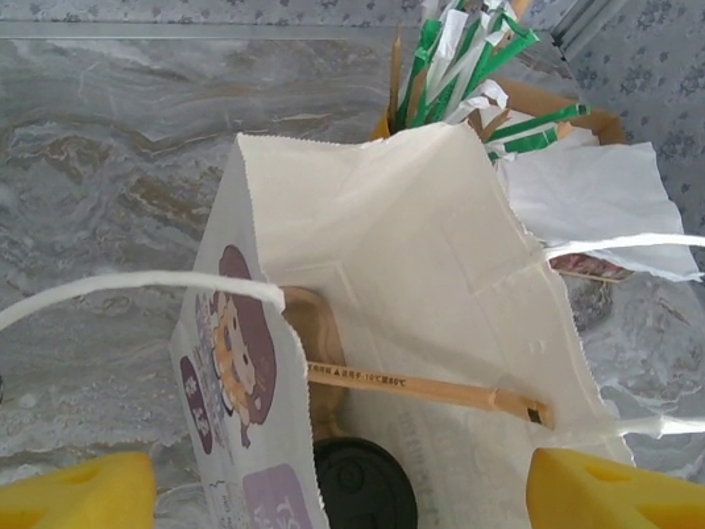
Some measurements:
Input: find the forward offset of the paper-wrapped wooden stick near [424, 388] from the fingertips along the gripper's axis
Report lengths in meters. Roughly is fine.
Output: 0.15
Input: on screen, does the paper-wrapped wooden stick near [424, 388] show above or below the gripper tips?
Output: Above.
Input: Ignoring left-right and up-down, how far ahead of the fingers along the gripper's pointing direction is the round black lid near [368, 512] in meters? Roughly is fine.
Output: 0.14
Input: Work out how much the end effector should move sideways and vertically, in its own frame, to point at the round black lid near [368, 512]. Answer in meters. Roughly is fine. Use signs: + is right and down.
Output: 0.02, 0.17
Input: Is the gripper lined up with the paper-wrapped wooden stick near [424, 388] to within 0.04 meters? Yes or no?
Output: No.
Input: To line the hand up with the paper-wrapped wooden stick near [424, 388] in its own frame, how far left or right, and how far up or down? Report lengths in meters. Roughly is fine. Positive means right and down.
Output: 0.04, 0.09
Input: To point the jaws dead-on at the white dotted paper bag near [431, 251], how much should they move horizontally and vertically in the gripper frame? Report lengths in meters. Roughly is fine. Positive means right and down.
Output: 0.05, 0.03
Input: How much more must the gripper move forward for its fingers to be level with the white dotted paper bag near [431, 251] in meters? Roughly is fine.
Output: 0.19
